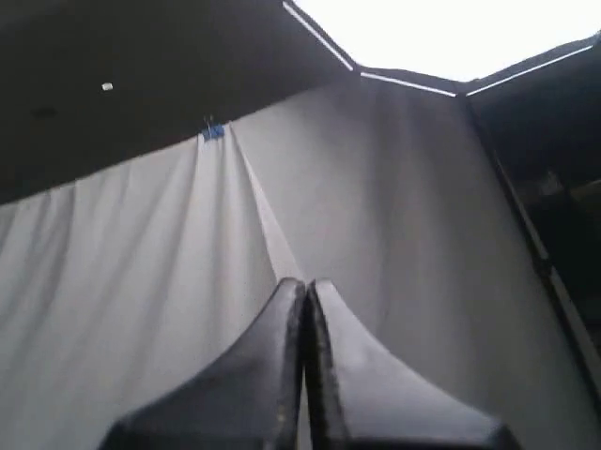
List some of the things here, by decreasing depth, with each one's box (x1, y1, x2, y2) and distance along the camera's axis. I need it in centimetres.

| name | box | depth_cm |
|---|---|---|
| blue clip | [202, 125, 224, 142] | 123.5 |
| gray curtain | [0, 80, 601, 450] | 113.4 |
| bright ceiling light | [296, 0, 601, 82] | 75.8 |

